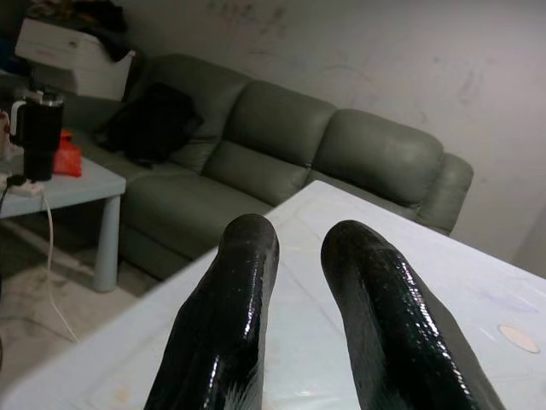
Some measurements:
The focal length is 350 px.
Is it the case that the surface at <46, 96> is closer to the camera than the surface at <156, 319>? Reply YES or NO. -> NO
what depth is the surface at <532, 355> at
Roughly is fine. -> Roughly 43 cm from the viewpoint.
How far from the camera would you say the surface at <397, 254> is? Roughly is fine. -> It's 8 cm away.
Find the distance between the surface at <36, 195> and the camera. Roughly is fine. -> Maybe 88 cm.
